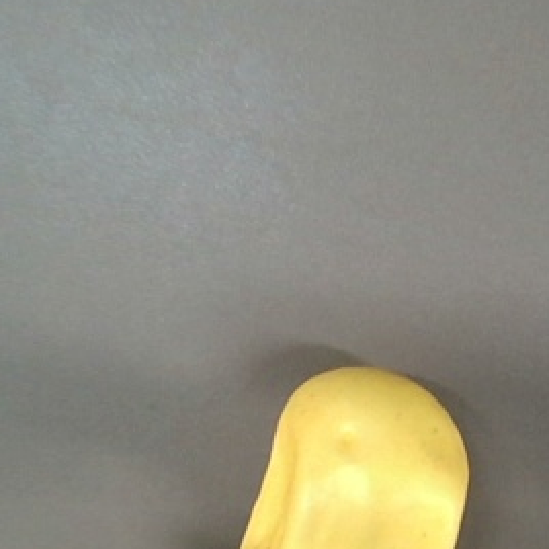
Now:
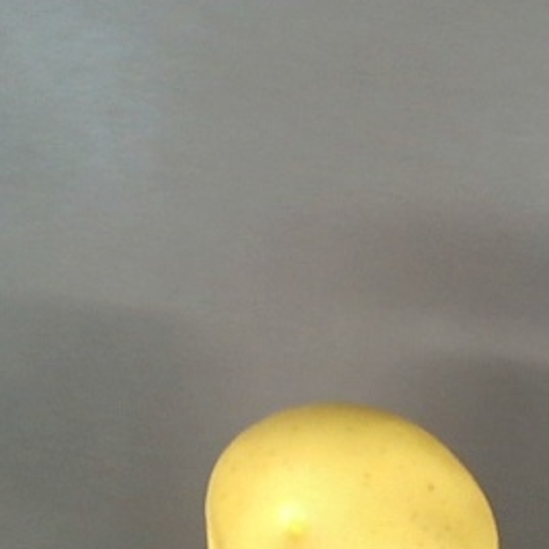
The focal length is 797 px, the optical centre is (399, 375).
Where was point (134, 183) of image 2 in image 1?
out of view
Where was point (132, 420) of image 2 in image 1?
out of view
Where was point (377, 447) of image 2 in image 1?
moved
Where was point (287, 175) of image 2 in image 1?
out of view
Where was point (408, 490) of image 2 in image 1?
moved
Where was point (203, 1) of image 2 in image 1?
out of view
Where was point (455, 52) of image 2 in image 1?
out of view
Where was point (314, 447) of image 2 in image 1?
moved
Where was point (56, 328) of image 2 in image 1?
out of view
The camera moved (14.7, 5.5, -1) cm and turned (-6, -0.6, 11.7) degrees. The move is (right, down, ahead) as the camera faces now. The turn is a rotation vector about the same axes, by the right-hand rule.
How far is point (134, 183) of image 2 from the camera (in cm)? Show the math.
Same point in image 1: out of view, so can't triangulate
Depth: about 24.4 cm
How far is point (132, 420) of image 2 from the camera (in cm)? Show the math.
Same point in image 1: out of view, so can't triangulate
Depth: about 26.2 cm
